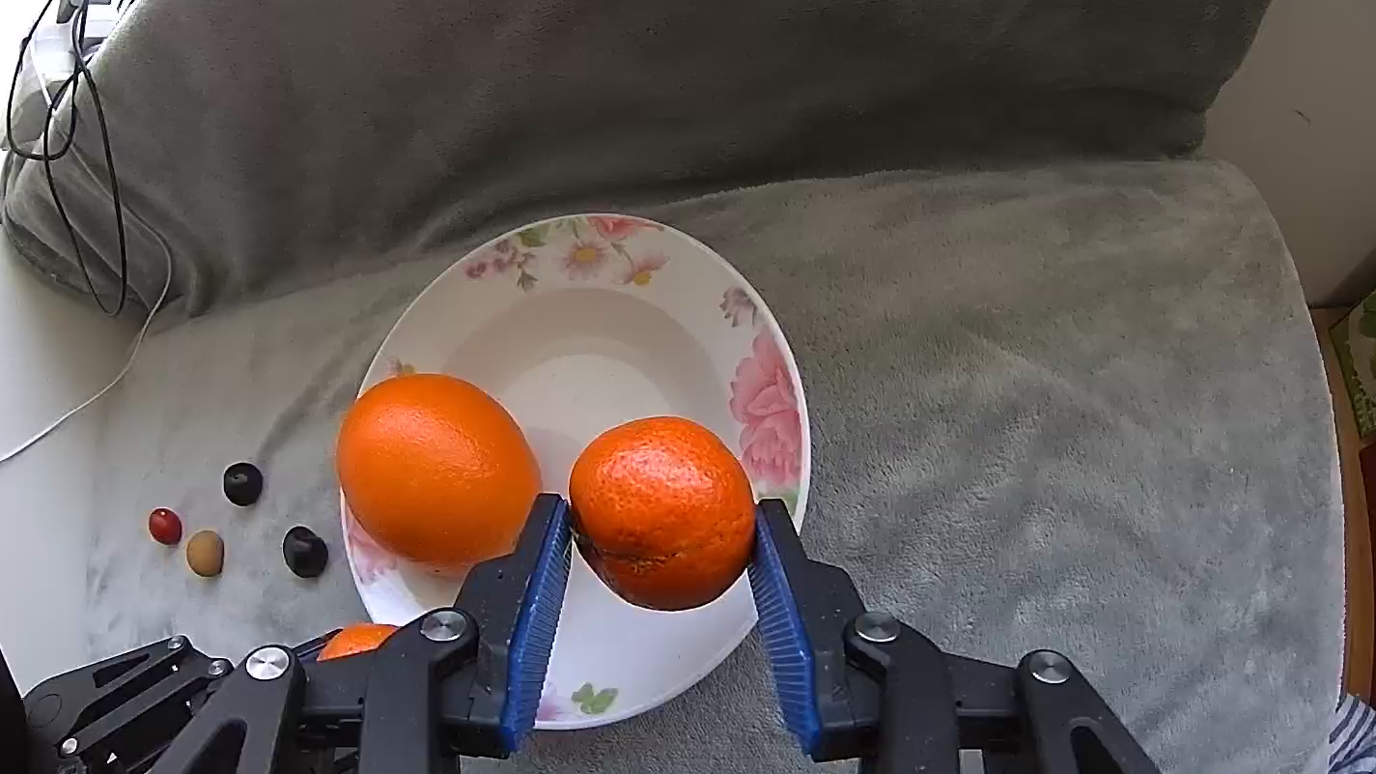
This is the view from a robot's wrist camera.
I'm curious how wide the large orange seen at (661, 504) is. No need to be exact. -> 3 cm
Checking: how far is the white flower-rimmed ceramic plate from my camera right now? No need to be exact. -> 22 cm
